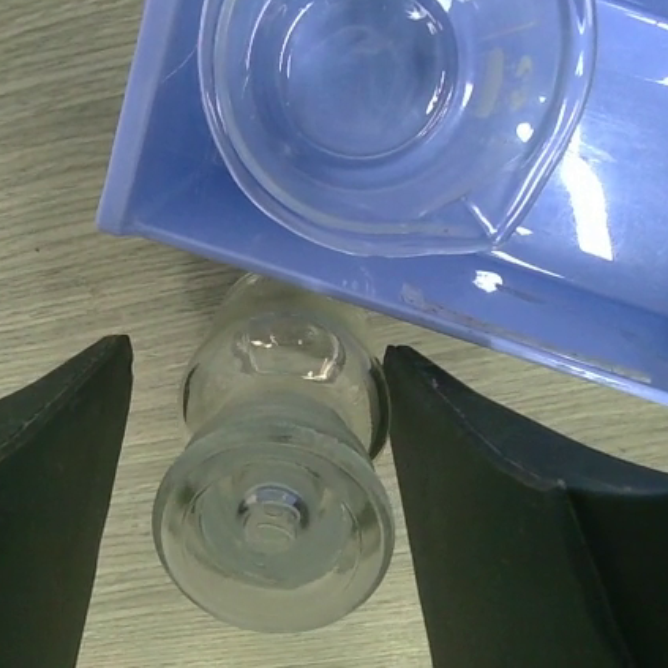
<question>How far forward is the blue three-compartment tray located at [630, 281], measured from the fingertips along where the gripper points in centimeters? Number only.</question>
<answer>2.8</answer>
<question>Do you need to move left to be aligned with the blue three-compartment tray? Answer yes or no.</question>
<answer>no</answer>
